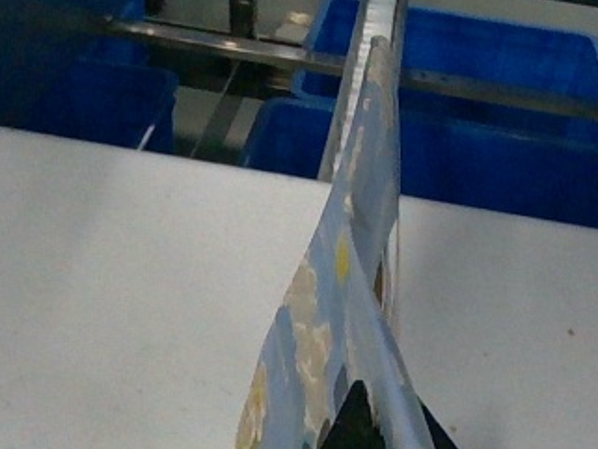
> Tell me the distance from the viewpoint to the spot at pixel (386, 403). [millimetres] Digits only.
87
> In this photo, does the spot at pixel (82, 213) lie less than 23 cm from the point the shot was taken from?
no
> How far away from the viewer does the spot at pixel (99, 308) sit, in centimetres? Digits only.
28.5
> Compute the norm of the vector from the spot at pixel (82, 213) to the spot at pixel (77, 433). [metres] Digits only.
0.096
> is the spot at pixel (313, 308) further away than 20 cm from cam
no
